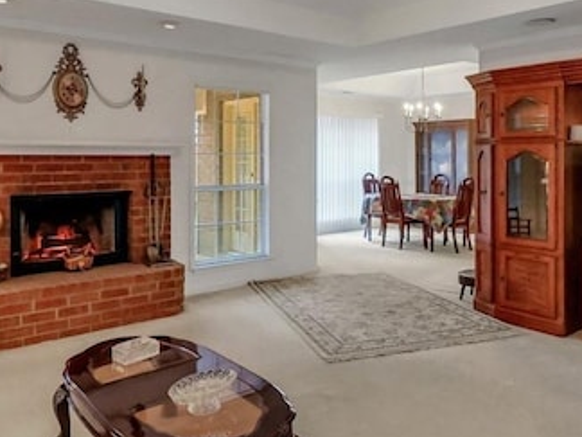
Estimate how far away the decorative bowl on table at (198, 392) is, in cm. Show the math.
Opposite edges: (167, 394), (236, 376)
True size ≈ 27.5 cm
Size in pixels = √((236 − 167)² + (394 − 376)²) = 71 px
Focal length ≈ 530 px
Distance from the camera = focal length × true size / size in pixels = 530 × 27.5 / 71 = 205.3 cm
